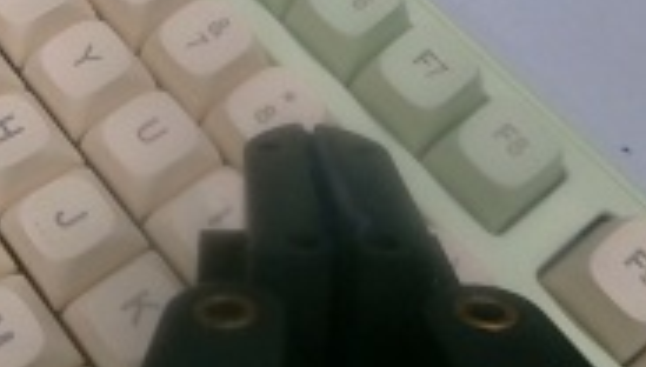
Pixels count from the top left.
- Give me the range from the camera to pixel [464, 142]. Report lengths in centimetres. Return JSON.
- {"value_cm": 13.1}
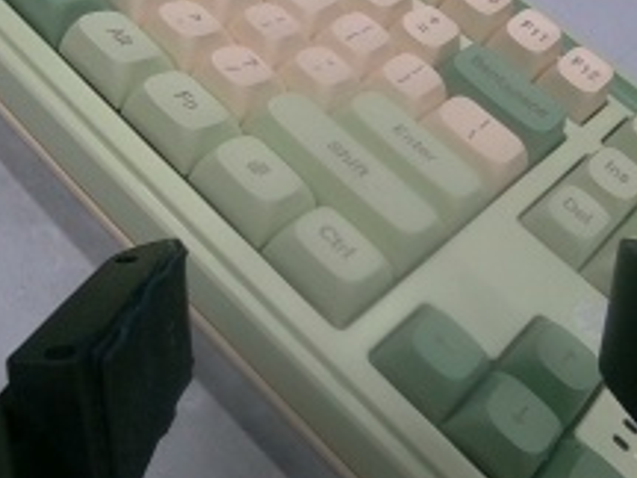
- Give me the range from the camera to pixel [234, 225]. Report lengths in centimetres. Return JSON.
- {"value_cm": 13.6}
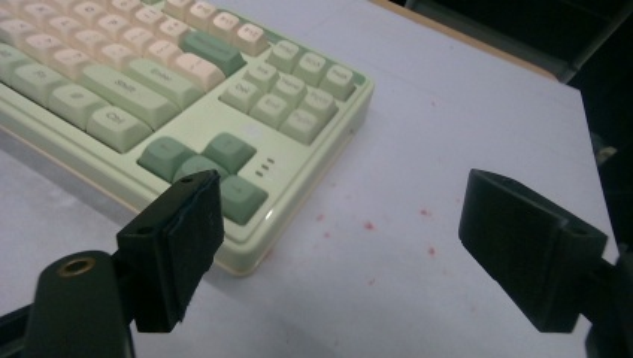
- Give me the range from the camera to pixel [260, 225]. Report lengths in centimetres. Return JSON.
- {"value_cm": 13.8}
